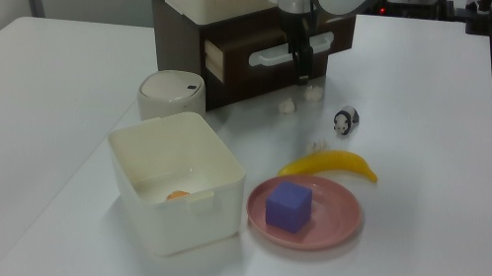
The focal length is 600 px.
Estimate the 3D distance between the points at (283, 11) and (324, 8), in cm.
16.4
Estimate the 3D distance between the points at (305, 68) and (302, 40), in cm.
5.5
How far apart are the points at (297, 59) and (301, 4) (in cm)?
12.8
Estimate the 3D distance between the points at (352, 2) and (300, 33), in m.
0.198
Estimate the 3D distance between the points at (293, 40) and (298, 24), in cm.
5.5
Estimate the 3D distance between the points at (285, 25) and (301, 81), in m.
0.124
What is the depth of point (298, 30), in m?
1.118
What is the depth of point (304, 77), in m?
1.184
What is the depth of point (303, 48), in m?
1.124
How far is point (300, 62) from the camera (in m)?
1.134
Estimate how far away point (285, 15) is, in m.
1.109
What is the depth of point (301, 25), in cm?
110.9
